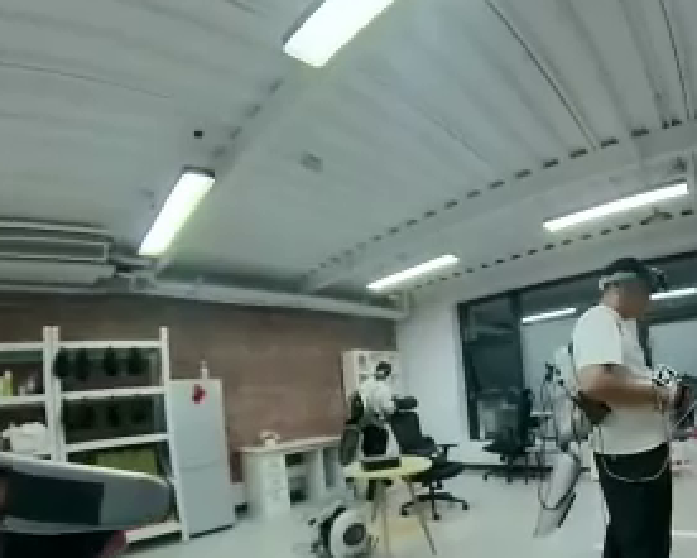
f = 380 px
Which is nearest the camera out of point 364,349 and point 104,523?
Answer:
point 104,523
Depth estimate for point 357,246, please.
Answer:
approx. 14.5 feet
What's the distance to point 359,208 from the camera position?
Answer:
approx. 11.9 feet
How far away does point 476,372 sit from the point where this was shot?
Answer:
approx. 17.5 feet
